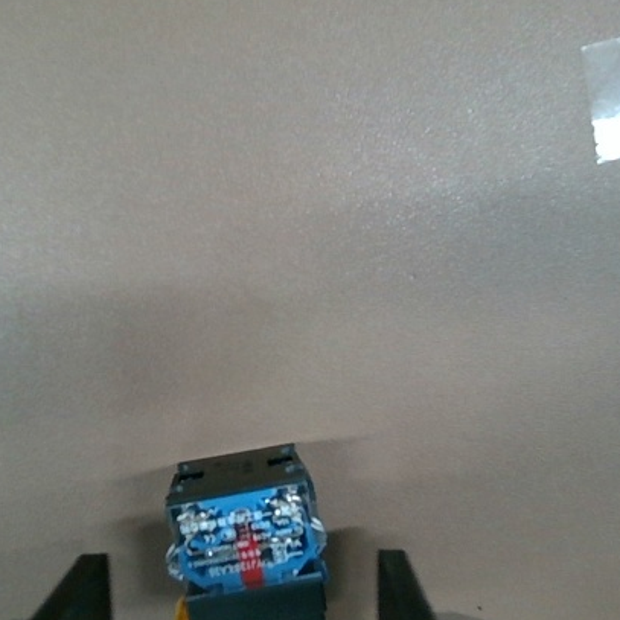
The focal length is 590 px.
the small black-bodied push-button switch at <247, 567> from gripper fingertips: 3cm
